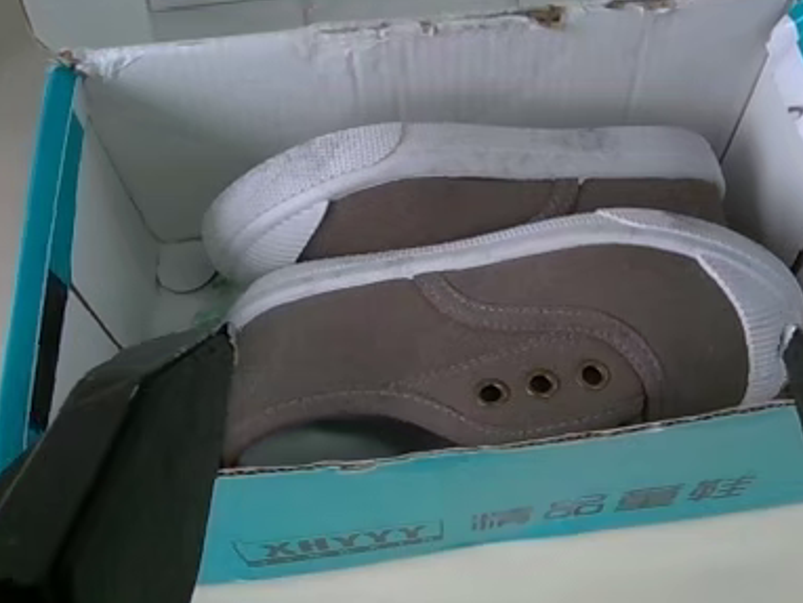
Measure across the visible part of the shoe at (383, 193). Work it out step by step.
Real size ≈ 13.8 cm
Edge pixels: (204, 218), (710, 150)
Apparent size = sqrt((710 - 204)^2 + (218 - 150)^2) = 511 px
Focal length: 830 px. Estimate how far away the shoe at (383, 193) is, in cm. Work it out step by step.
Depth = focal length * real size / apparent size = 830 * 13.8 / 511 = 22.4 cm
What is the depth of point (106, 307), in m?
0.210
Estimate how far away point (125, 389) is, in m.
0.076
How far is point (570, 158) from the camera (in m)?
0.218
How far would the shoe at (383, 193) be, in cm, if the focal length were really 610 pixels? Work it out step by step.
Depth = focal length * real size / apparent size = 610 * 13.8 / 511 = 16.5 cm
